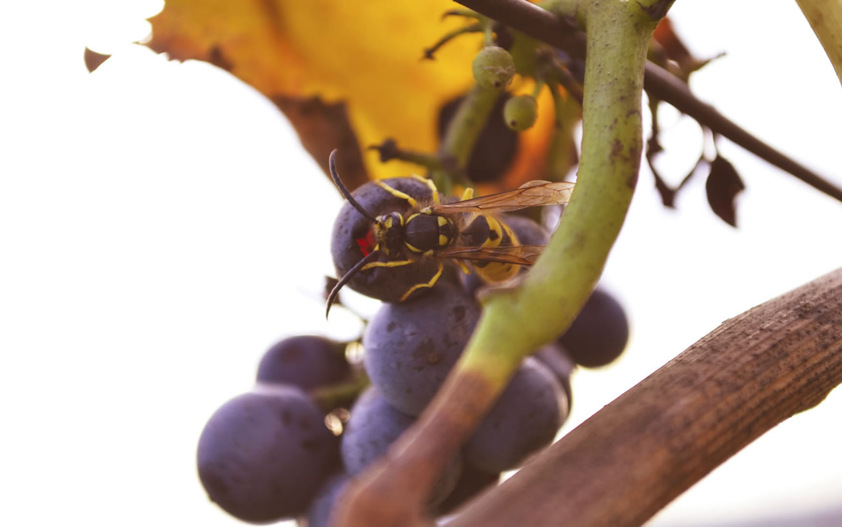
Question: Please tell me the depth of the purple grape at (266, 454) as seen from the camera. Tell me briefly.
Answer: Close to 9.5 centimeters.

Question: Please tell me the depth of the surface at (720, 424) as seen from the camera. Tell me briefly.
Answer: Close to 5.9 centimeters.

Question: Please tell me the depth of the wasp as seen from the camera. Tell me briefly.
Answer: Close to 8.3 centimeters.

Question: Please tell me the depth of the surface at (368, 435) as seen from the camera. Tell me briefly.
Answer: Close to 9.0 centimeters.

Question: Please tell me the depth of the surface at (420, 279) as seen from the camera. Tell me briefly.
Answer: Close to 8.1 centimeters.

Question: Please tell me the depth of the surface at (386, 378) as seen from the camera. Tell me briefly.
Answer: Close to 8.4 centimeters.

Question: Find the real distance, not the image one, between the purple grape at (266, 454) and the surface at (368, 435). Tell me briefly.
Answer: About 1.2 centimeters.

